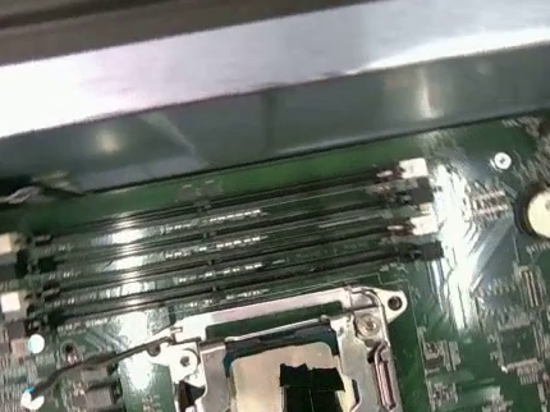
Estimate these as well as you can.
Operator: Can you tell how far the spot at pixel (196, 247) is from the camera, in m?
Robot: 0.196
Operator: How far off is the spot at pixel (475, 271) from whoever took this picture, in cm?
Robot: 19.9
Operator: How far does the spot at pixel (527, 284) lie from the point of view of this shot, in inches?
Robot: 7.9
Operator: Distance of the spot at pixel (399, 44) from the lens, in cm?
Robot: 4.9
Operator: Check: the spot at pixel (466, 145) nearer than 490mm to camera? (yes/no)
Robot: Yes.
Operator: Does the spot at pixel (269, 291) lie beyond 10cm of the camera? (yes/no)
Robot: Yes.
